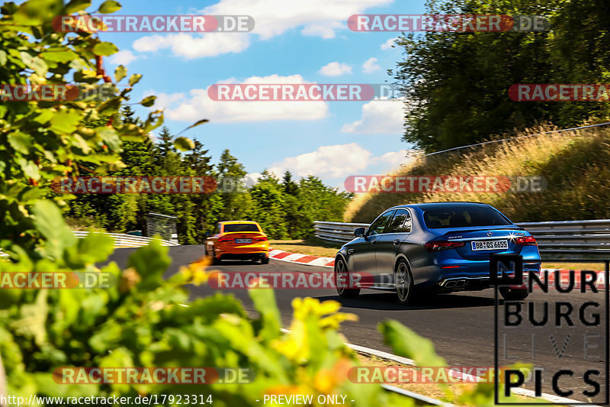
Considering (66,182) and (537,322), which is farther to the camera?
(537,322)

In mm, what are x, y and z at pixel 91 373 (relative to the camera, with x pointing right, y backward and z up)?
(-504, -1554, -402)

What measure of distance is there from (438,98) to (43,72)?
33486mm

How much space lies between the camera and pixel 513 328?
7824mm

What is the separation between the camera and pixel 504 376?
5.28ft

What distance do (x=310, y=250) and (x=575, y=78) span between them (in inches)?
484

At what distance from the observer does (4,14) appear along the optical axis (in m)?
2.22

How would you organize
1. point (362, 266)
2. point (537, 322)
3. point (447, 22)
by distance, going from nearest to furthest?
point (537, 322)
point (362, 266)
point (447, 22)

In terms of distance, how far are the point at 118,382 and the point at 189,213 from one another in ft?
241

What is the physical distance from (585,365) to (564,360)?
24 centimetres

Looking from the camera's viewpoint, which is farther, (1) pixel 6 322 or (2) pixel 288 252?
(2) pixel 288 252

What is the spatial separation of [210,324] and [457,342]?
633 centimetres

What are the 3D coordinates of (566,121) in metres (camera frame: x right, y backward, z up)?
(10.93, -27.41, 3.41)

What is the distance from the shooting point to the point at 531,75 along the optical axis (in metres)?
31.7

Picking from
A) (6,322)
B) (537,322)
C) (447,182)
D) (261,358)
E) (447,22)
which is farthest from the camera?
(447,22)

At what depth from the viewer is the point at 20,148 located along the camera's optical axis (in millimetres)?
2211

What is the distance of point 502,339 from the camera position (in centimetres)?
748

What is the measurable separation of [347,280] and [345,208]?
24.7 metres

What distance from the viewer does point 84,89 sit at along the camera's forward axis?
2.72m

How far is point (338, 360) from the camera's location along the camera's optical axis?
1.29 meters

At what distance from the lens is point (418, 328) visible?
830 centimetres

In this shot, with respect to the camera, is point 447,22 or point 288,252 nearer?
point 288,252

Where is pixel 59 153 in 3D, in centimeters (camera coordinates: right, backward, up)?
(-92, -245, 19)
